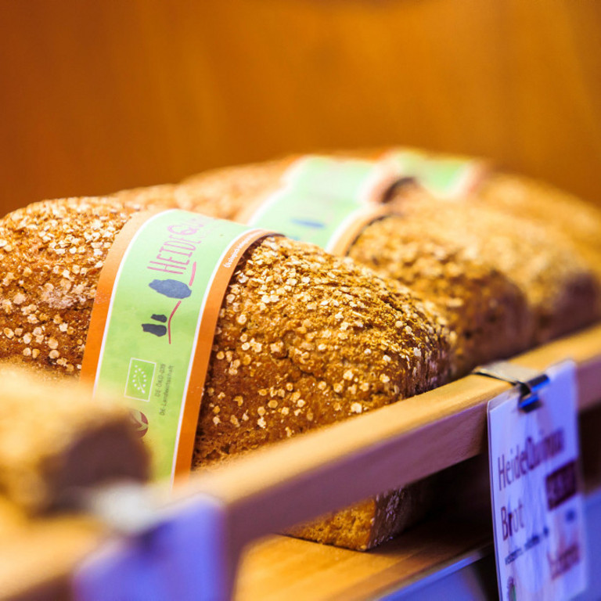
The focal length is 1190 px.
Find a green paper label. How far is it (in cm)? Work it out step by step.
Pixel: (163, 325)
Opposite edges: (153, 473), (181, 210)
Apparent size = √((181 - 153)² + (473 - 210)²) = 264 px
Actual size ≈ 11.5 cm
Depth = focal length · actual size / apparent size = 1190 · 11.5 / 264 = 51.8 cm
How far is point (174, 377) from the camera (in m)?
0.52
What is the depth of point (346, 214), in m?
0.66
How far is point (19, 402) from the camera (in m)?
0.41
